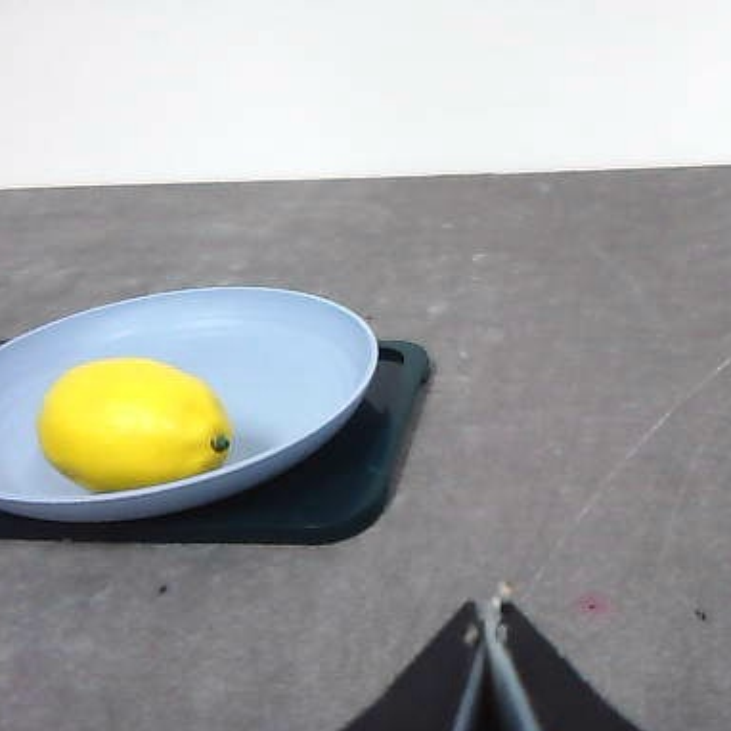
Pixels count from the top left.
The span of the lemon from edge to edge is 3 inches.
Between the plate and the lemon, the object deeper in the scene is the plate.
